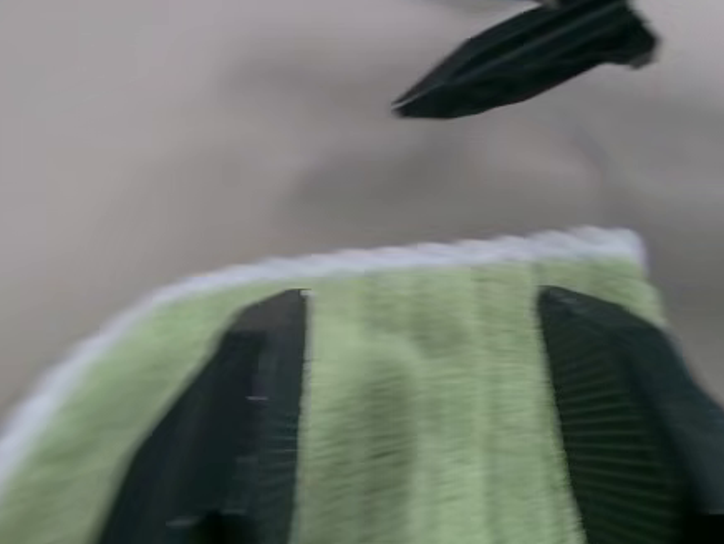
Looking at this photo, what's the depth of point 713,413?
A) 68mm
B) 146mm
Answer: A
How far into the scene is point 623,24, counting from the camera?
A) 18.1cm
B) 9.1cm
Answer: A
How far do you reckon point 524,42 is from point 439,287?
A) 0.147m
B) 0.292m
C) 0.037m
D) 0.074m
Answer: D
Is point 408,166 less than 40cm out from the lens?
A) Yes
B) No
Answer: A
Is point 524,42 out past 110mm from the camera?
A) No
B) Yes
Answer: B
